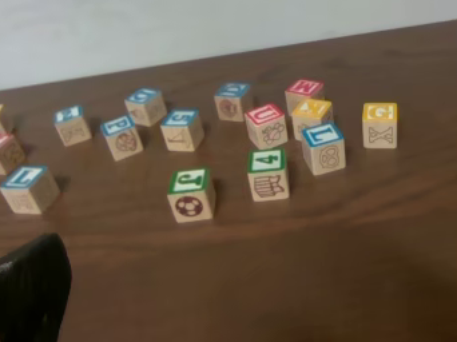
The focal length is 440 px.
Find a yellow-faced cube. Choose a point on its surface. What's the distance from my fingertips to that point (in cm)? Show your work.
Where the fingertips would meet: at (279, 269), depth ~ 9.5 cm
Yellow-faced cube: at (381, 114), depth ~ 38.7 cm
Forward = object depth - fingertip depth = 38.7 - 9.5 = 29.2 cm
Right of the fingertips ~ 9.0 cm
Down from the fingertips ~ -3.1 cm
Distance = sqrt(forward**2 + right**2 + down**2) = sqrt(29.2**2 + 9.0**2 + (-3.1)**2) = 30.7 cm
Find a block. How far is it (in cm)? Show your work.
Position in the image: (191, 187)
Opposite edges: (188, 170), (194, 220)
Size in pixels = sqrt((194 - 188)**2 + (220 - 170)**2) = 50 px
Physical size ~ 4.0 cm
Depth = focal length * physical size / size in pixels = 440 * 4.0 / 50 = 35.2 cm
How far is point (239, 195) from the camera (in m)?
0.364
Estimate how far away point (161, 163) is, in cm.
41.8
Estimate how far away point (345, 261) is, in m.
0.295
